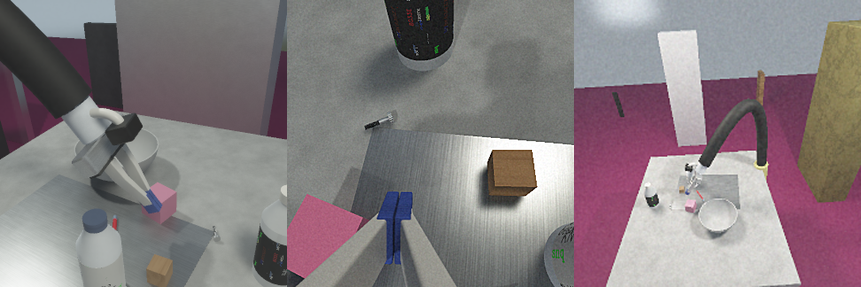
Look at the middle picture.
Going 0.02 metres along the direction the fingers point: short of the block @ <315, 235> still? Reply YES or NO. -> NO.
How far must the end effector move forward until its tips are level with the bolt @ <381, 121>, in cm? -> I'd say 9.5 centimetres.
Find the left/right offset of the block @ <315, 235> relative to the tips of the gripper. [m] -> That's 0.056 metres to the left.
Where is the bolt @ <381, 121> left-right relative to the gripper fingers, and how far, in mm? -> 25 millimetres to the left, more or less.
